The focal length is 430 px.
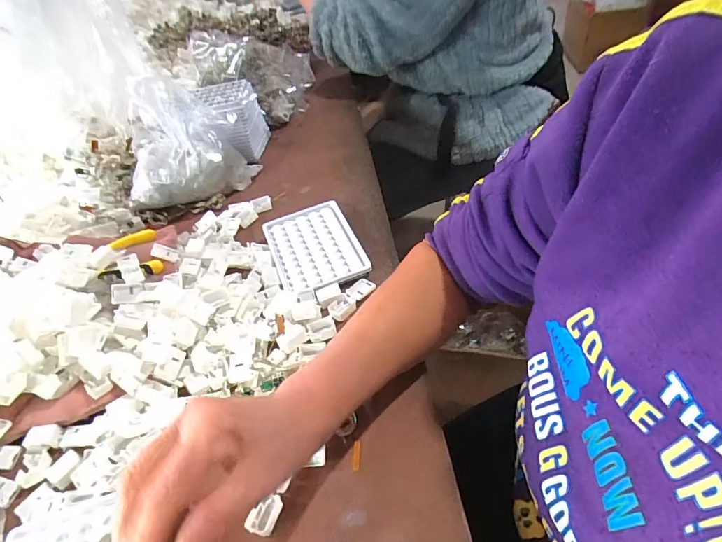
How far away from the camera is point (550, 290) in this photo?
0.274m

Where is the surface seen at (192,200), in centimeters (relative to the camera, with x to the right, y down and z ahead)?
(-23.4, -9.8, 60.2)

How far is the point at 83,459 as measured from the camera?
0.357m

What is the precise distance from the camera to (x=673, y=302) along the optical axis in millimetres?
190

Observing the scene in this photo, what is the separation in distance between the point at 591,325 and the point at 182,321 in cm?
33.7

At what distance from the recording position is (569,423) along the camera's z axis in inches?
10.49

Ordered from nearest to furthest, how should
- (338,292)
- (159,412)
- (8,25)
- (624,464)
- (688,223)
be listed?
1. (688,223)
2. (624,464)
3. (159,412)
4. (338,292)
5. (8,25)

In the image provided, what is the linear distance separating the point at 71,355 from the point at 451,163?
760 millimetres

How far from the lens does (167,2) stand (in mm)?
1138

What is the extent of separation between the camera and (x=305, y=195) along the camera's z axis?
0.596 meters

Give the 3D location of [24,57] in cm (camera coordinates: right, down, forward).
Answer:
(-50.8, -32.1, 65.5)

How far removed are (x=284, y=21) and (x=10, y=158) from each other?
777mm

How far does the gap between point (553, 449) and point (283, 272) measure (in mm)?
314

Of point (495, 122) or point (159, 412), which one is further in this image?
point (495, 122)

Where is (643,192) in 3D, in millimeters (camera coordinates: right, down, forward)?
(135, -38, 207)

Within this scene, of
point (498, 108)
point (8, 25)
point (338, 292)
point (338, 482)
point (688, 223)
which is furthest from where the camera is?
point (498, 108)

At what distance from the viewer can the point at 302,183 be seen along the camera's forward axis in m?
0.617

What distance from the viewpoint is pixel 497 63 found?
2.796 feet

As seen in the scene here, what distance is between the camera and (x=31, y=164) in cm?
70.6

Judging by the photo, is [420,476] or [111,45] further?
[111,45]

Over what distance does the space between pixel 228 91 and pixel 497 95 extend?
1.738 ft

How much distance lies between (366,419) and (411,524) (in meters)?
0.082

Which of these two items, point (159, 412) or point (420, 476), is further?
point (159, 412)
